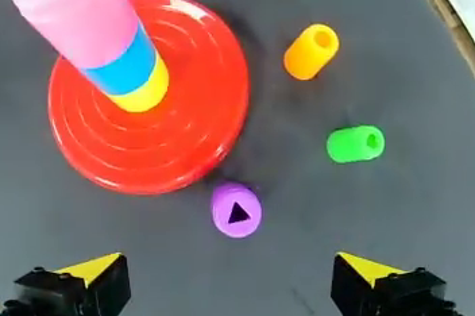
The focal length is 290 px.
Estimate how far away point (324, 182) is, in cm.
23.6
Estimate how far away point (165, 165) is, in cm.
20.3
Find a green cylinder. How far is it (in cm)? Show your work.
Pixel: (354, 145)
Endpoints: (353, 125), (358, 160)
Size in the image = √((358 − 353)² + (160 − 125)²) = 35 px
Actual size ≈ 2.6 cm
Depth = focal length × actual size ÷ size in the image = 290 × 2.6 ÷ 35 = 21.5 cm
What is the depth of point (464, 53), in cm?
104.0
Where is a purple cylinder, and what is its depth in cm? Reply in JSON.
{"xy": [236, 209], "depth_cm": 18.1}
